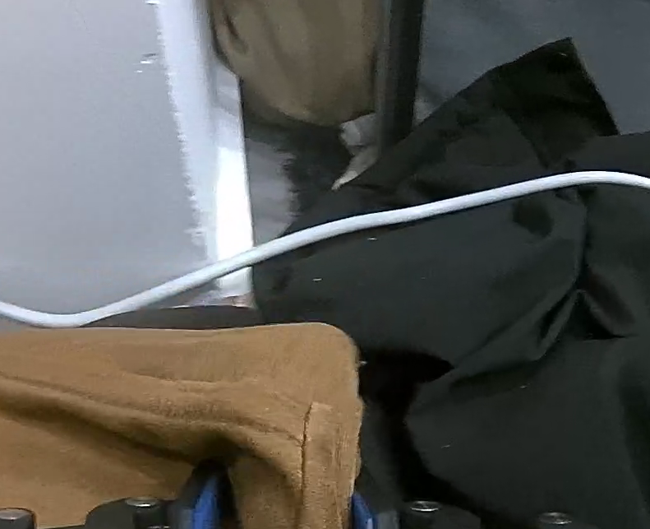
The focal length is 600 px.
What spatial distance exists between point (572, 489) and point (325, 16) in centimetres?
36.4

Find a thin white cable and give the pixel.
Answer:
(462, 201)

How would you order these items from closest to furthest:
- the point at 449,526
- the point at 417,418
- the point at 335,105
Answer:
the point at 449,526, the point at 417,418, the point at 335,105

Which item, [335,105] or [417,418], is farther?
[335,105]

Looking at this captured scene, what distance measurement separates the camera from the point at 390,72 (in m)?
0.35

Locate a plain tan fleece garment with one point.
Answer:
[34, 424]

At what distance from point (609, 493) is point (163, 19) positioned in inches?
8.60

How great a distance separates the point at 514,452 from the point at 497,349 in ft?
0.14

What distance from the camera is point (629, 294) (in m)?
0.24

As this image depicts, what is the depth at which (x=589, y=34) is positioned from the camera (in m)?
0.33

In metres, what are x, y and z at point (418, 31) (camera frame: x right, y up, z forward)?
(0.054, 0.134, 0.331)

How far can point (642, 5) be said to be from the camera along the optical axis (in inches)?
12.04

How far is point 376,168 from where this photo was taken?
13.93 inches

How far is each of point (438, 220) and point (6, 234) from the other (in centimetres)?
19.1

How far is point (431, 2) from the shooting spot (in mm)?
360

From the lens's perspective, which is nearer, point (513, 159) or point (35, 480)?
point (35, 480)

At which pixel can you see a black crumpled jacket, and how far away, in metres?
(626, 366), 0.218 metres

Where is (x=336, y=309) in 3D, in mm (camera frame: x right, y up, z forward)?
(5, -18, 249)

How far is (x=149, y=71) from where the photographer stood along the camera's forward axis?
0.19 meters

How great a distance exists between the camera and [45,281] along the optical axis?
236mm
